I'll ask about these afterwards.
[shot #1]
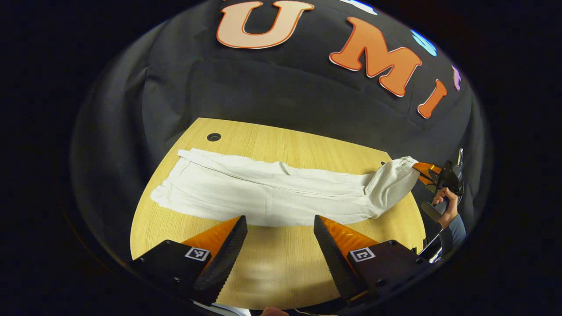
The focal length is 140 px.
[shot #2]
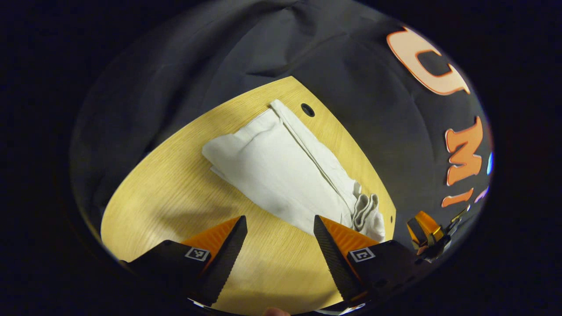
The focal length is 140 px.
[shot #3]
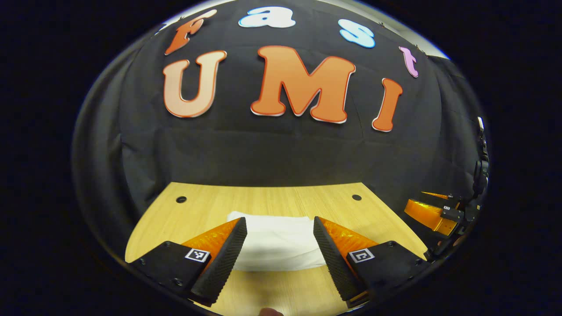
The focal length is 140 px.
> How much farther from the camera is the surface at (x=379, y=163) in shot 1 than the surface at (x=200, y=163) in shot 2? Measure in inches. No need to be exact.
16
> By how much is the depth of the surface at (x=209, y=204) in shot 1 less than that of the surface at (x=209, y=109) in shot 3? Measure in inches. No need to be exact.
7
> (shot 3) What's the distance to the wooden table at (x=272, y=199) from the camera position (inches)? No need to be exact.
25
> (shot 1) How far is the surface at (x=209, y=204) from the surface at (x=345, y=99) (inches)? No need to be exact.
24
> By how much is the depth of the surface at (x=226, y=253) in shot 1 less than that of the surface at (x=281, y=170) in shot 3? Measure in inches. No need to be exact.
23
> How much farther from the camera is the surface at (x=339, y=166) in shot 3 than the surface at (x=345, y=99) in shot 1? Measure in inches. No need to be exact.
8
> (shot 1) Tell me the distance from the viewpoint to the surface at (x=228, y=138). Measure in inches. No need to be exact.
20
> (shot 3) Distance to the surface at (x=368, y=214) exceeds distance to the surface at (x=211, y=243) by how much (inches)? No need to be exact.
18
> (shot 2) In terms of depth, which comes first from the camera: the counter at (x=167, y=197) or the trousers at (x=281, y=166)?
counter
